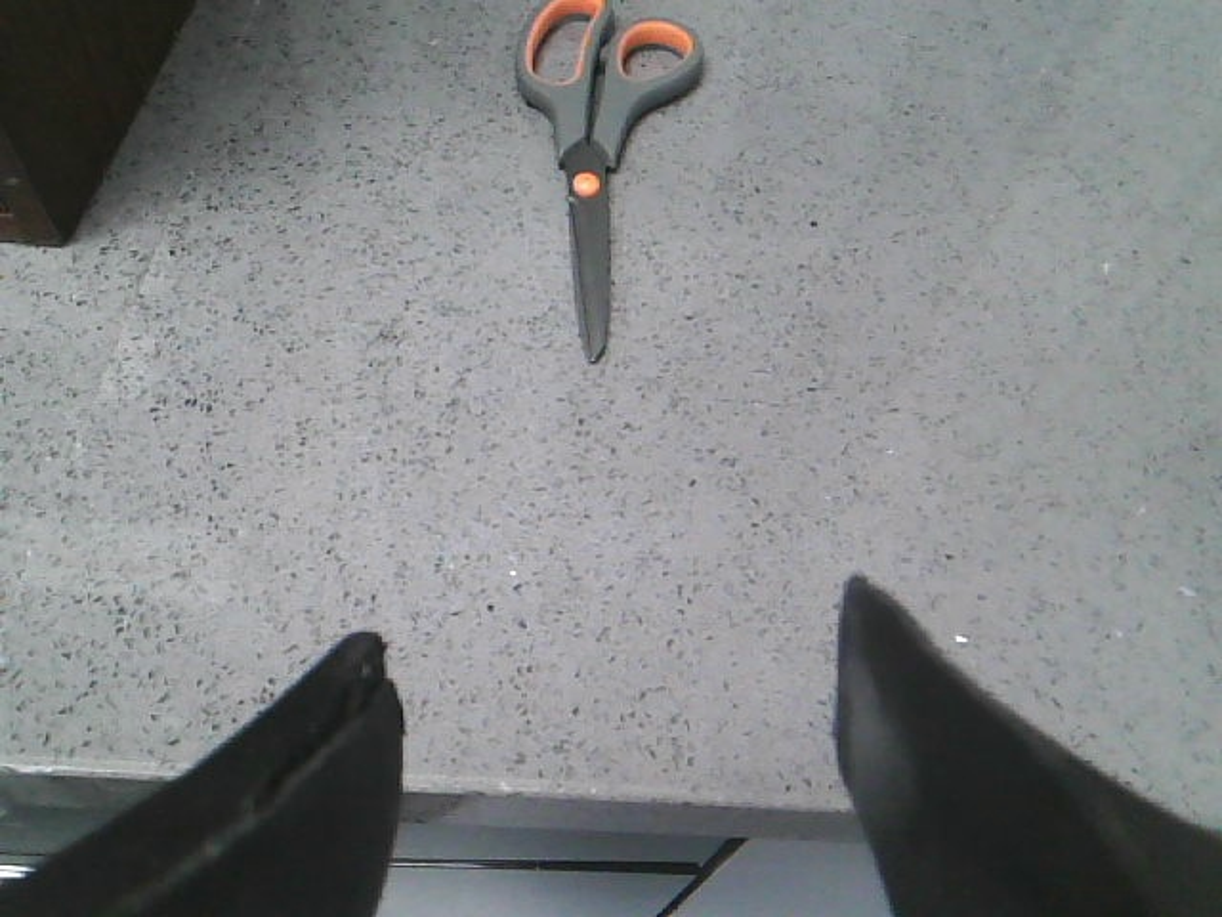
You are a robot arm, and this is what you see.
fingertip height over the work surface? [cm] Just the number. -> 13.4
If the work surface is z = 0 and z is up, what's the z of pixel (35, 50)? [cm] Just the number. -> 5.7
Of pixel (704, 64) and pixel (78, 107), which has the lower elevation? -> pixel (704, 64)
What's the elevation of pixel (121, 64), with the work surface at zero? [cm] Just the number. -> 2.1
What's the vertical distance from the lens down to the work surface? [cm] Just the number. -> 24.8
